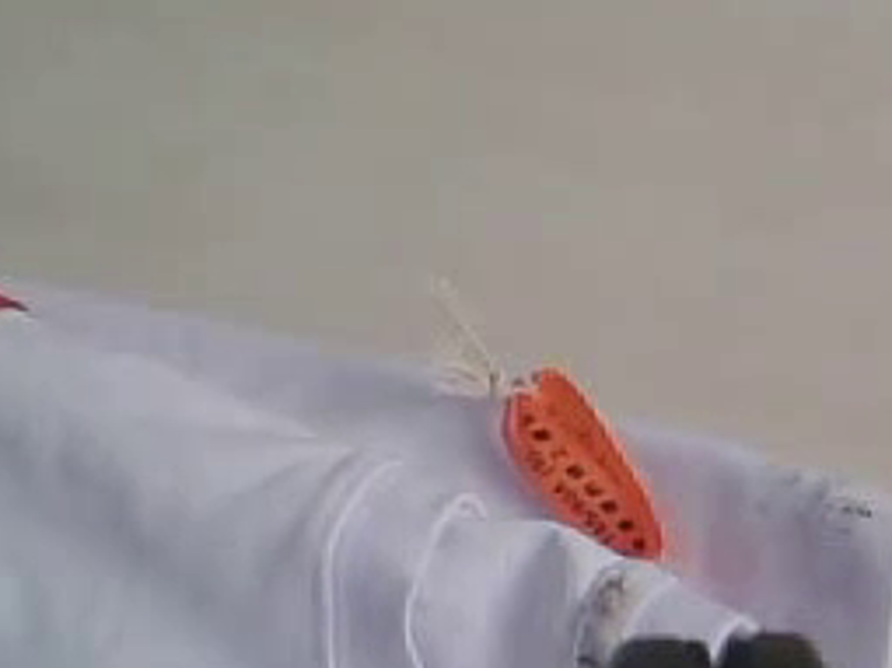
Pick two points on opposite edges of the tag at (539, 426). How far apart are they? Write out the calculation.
Physical size ≈ 1.9 cm
Endpoints: (507, 453), (583, 392)
Size in pixels = √((583 - 507)² + (453 - 392)²) = 97 px
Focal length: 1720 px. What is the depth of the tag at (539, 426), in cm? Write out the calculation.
Depth = focal length · physical size / size in pixels = 1720 · 1.9 / 97 = 33.7 cm
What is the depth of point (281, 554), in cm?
32.5
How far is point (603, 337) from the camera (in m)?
0.386
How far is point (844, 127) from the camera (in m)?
0.421
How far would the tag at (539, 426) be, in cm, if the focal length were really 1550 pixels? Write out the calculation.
Depth = focal length · physical size / size in pixels = 1550 · 1.9 / 97 = 30.4 cm
